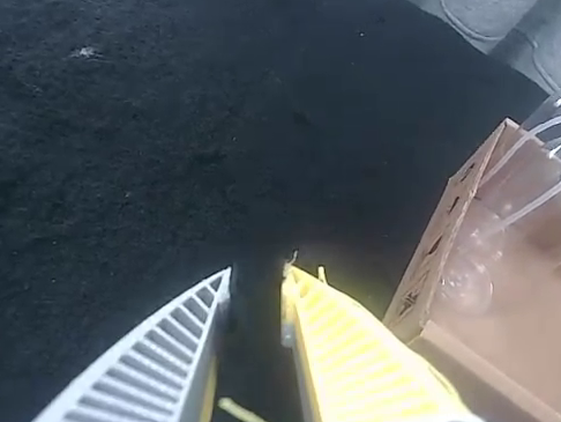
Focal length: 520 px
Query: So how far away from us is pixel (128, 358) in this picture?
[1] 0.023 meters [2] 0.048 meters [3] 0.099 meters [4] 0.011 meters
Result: 3
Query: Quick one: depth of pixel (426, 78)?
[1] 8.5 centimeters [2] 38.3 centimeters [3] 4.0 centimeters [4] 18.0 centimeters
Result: 2
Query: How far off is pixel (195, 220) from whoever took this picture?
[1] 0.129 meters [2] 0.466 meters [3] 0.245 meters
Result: 3
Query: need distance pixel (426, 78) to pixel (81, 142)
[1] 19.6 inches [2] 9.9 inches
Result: 2
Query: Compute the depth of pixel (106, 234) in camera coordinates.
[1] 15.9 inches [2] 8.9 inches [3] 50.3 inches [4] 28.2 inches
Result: 2
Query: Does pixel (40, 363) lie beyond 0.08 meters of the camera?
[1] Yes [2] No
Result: 1
